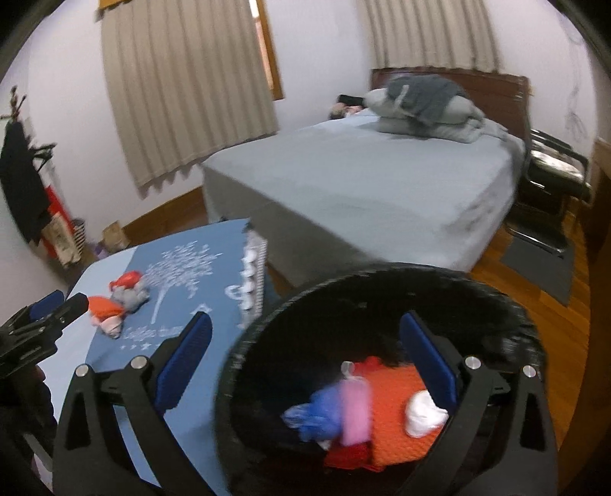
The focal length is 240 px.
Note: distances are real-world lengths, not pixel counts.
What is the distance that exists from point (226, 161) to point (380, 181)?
1007 mm

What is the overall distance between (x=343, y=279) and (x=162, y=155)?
6.958 feet

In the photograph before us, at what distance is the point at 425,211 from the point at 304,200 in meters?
0.35

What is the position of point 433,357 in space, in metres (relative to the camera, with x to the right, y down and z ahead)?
(0.048, 0.041, 0.074)

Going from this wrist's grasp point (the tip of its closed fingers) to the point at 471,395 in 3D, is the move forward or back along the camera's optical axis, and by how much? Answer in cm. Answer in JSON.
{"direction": "back", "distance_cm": 8.2}

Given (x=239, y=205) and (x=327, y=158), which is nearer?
(x=327, y=158)

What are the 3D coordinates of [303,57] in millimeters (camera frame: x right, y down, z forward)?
(-48, -2232, 2020)

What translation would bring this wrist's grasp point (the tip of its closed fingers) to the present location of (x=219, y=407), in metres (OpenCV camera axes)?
(-0.084, 0.111, 0.044)

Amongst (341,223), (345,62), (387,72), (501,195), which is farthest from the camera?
(345,62)

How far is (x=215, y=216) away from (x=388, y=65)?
2.34 m

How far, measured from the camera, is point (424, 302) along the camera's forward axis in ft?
0.94

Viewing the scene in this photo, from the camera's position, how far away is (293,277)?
3.027ft

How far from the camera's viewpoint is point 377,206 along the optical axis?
540mm

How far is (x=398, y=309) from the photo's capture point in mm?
309

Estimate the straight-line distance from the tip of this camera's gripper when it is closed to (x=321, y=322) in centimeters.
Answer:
18.1

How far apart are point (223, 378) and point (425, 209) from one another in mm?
518

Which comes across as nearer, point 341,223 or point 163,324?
point 163,324

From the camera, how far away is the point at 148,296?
34.4 cm

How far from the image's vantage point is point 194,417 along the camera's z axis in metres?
0.18

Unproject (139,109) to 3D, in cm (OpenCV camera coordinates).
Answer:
(-144.7, -121.6, 133.8)

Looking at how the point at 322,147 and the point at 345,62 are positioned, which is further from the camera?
the point at 345,62

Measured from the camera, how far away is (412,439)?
0.20 metres

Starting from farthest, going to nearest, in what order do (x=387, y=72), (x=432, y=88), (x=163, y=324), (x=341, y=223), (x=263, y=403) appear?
(x=387, y=72) → (x=432, y=88) → (x=341, y=223) → (x=163, y=324) → (x=263, y=403)

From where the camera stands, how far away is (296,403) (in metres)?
0.28

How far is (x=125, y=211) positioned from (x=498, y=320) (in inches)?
98.37

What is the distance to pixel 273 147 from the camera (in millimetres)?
1303

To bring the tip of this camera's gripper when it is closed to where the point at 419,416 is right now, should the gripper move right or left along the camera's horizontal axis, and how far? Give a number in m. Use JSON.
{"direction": "right", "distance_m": 0.128}
